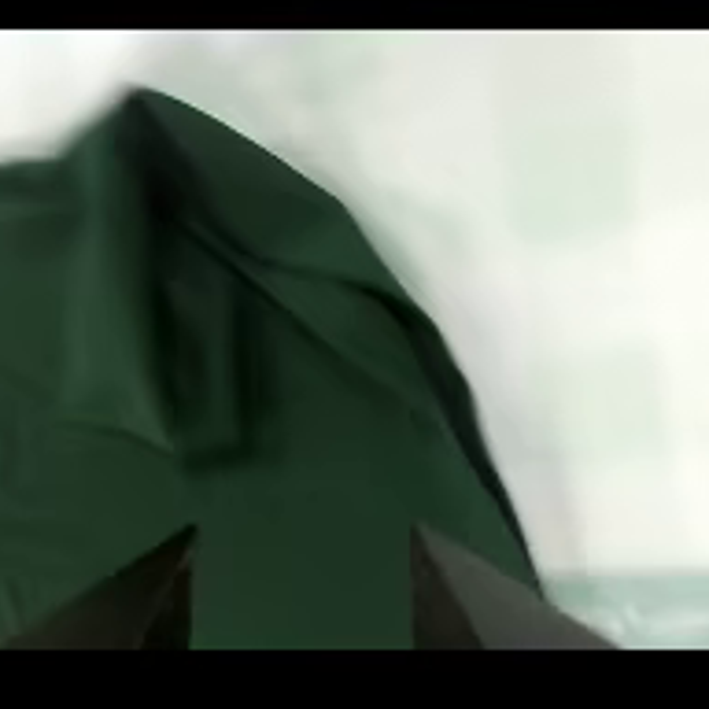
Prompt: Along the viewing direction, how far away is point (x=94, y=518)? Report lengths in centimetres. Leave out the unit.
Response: 37.3

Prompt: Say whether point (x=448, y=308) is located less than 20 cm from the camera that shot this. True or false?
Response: False.

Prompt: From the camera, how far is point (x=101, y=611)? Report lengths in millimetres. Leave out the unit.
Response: 140

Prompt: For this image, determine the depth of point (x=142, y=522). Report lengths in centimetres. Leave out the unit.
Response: 36.2

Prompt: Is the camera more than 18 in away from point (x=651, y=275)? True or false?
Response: False.

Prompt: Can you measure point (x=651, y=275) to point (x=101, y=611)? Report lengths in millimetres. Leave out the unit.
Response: 208

